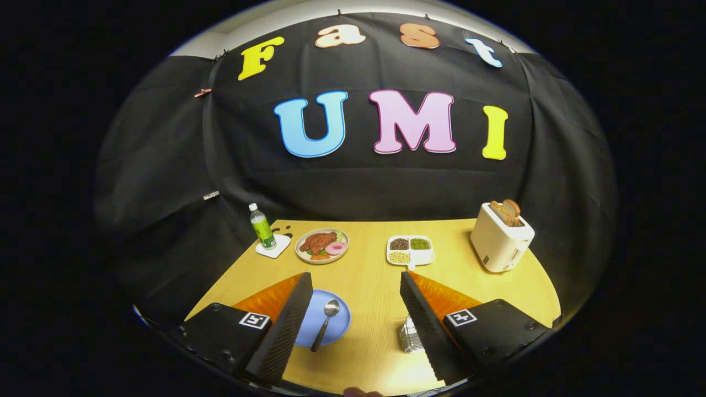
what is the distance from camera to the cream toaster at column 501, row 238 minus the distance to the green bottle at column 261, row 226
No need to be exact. -254 millimetres.
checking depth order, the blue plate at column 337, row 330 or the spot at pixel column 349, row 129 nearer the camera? The blue plate at column 337, row 330.
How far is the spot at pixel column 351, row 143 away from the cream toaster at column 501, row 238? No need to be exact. 665 millimetres.
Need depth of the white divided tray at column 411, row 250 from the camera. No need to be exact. 570 millimetres.
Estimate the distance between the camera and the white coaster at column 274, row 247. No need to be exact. 664 millimetres.
